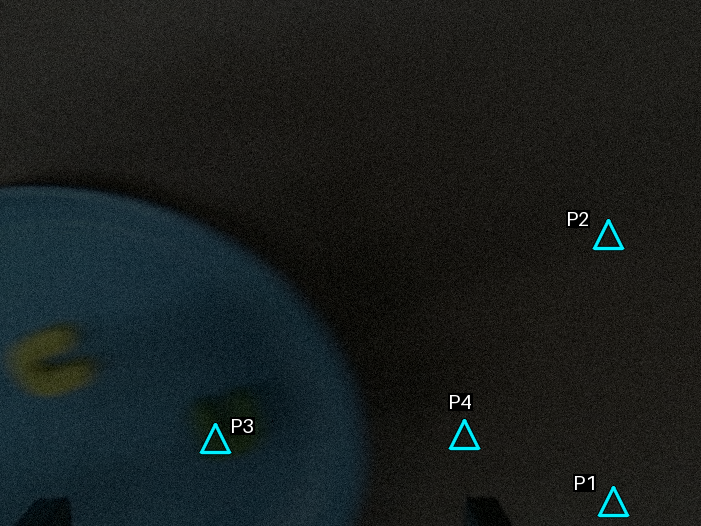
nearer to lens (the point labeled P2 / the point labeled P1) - the point labeled P2
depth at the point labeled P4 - 26.1 centimetres
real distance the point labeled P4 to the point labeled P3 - 9.6 centimetres
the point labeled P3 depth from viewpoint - 23.5 centimetres
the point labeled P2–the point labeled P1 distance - 11.8 centimetres
